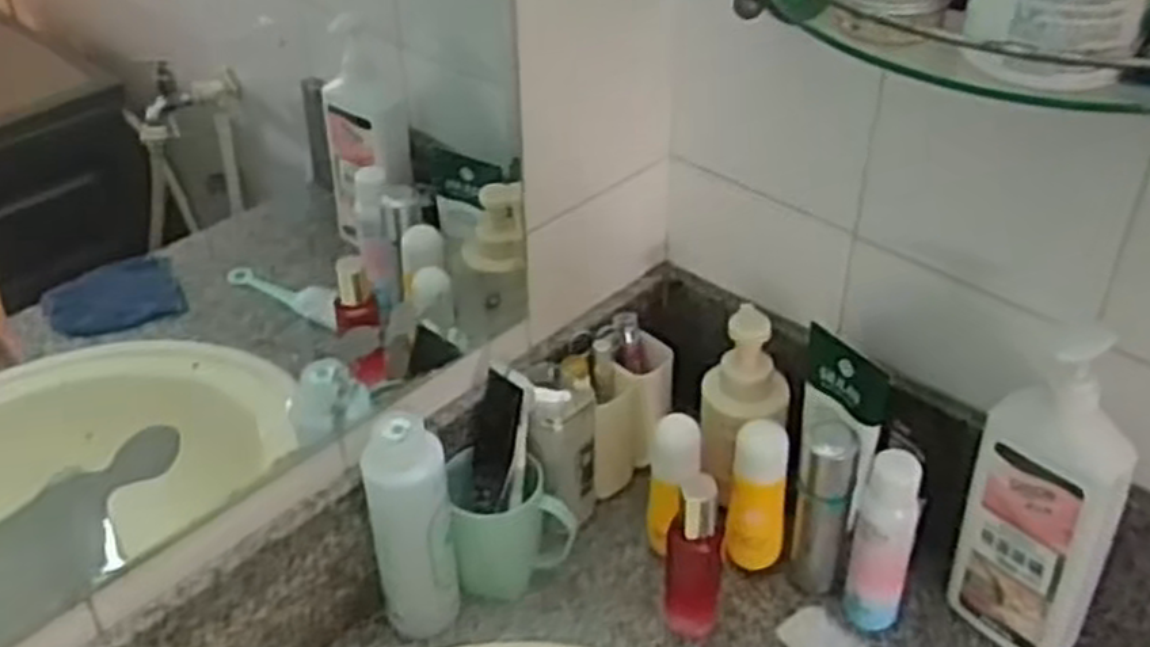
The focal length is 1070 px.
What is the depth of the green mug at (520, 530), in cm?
91.4
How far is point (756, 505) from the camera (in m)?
0.893
